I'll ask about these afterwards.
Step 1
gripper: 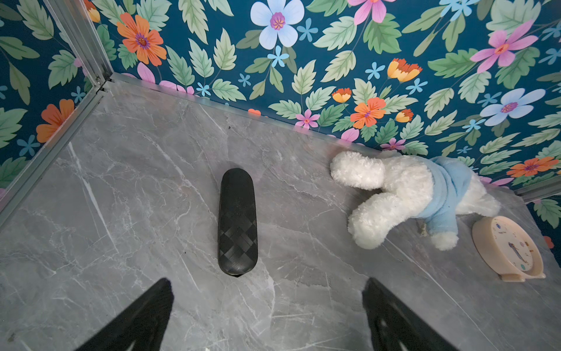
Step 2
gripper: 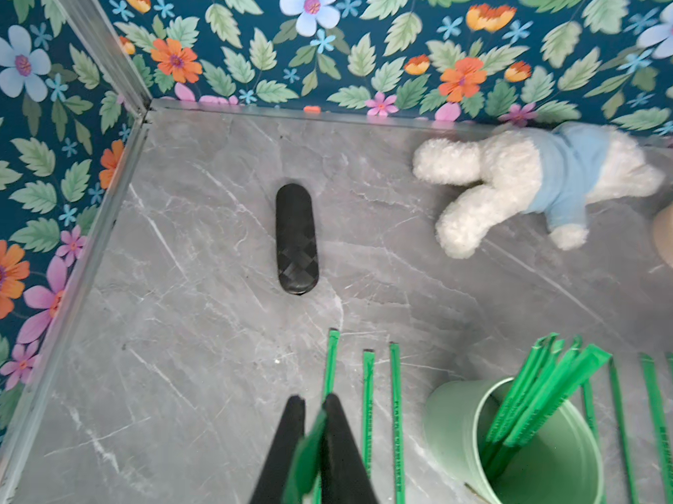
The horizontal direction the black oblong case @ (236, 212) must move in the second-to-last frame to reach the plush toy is right.
